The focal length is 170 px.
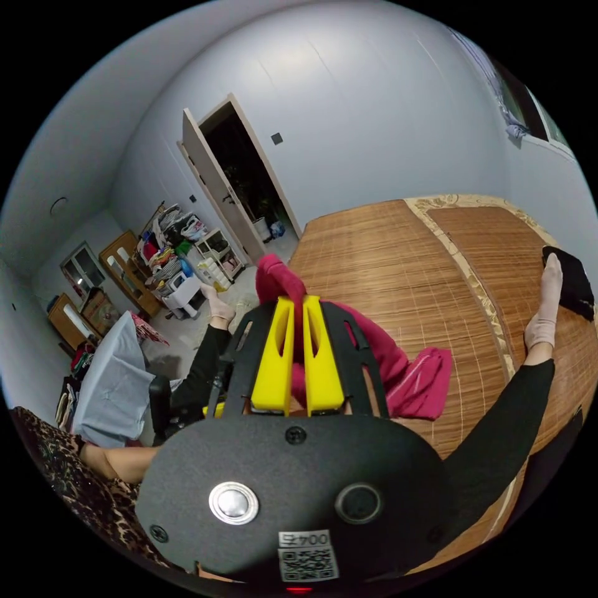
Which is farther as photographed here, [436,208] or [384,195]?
[384,195]

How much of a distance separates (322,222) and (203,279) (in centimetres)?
215.8

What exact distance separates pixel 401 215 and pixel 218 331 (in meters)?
1.255

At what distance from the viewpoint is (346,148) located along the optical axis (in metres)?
1.294

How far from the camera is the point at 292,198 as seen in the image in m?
1.888

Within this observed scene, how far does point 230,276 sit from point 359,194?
221.6cm

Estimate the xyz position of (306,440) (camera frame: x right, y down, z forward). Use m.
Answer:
(0.002, 0.042, 0.043)

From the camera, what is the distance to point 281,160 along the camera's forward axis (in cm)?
157.4

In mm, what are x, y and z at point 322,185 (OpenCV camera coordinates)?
(259, -1303, 1665)

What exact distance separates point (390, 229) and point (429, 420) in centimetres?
91.9

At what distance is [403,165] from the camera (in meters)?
1.207

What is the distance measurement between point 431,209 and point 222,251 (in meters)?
2.702

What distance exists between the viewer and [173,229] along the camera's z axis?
83.72 inches

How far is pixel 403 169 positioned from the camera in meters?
1.238

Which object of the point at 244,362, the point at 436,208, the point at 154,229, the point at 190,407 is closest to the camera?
the point at 244,362

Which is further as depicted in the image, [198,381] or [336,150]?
[336,150]

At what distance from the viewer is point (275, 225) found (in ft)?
11.463

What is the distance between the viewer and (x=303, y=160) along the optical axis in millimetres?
1514

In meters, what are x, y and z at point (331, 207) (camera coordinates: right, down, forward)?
(0.371, -1.108, 1.817)

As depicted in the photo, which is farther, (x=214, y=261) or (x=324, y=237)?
(x=214, y=261)

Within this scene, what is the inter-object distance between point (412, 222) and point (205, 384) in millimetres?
1258

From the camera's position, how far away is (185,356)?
1893 mm

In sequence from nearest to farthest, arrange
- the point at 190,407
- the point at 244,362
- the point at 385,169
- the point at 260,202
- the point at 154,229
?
the point at 244,362 < the point at 190,407 < the point at 385,169 < the point at 154,229 < the point at 260,202
